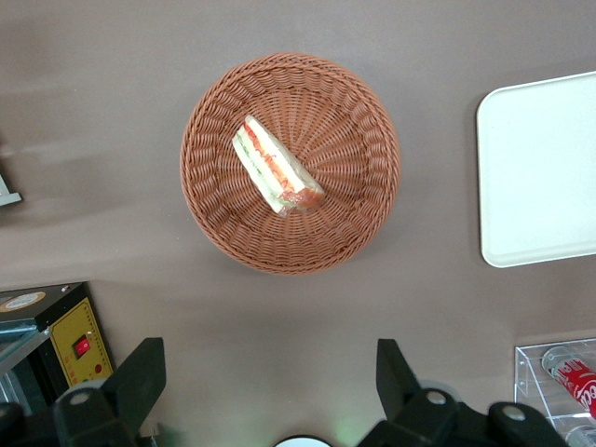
**Question:** Hey, how wide's the basket seen at [313, 104] (centimeters)?
**Answer:** ~28.8 cm

